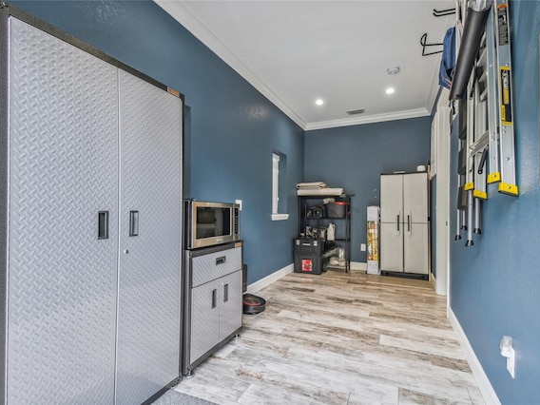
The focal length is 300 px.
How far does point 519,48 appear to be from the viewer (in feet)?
4.02

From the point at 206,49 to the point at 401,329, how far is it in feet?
10.7

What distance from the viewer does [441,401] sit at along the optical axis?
5.61ft

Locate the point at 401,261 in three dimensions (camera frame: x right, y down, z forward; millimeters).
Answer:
(2144, 968, 4828)

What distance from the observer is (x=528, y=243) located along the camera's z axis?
47.1 inches

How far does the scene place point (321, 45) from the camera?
3.10 m

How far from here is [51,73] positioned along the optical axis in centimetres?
119

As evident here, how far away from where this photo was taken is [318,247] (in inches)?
194

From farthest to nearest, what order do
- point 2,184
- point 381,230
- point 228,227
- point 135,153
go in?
point 381,230 > point 228,227 > point 135,153 > point 2,184

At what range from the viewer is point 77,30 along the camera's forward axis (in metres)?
1.74

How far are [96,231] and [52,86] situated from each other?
0.63 meters

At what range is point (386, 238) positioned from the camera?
4.96 m

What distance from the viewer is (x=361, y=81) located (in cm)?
395

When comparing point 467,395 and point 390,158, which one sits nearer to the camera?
point 467,395

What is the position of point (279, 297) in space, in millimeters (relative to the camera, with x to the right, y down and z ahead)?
(123, 1171, 3668)

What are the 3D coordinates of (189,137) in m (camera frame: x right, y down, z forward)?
(-0.72, -0.59, 2.67)

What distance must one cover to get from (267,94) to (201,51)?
1508 millimetres

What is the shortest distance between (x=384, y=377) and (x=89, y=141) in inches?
86.6

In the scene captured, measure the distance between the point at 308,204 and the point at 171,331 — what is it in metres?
4.22

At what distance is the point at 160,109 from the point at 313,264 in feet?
12.6

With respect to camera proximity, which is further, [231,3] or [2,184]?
[231,3]

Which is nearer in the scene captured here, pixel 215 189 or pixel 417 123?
pixel 215 189

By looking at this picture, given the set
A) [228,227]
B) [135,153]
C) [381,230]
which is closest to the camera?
[135,153]
